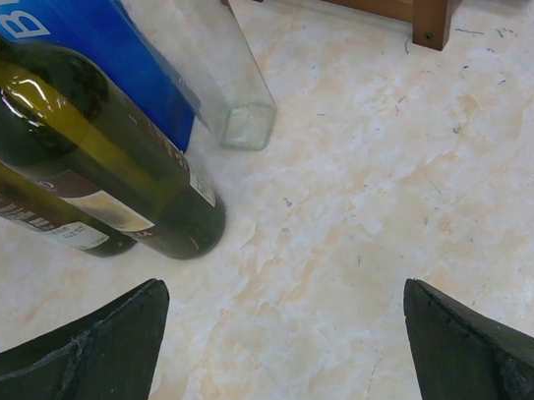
Distance the end effector must still advance to draw even with the bottle at (61, 127), in mm? Just the number.
Answer: 95
Tell me which way, left or right, the TCP should go for the bottle at (61, 127).
Answer: left
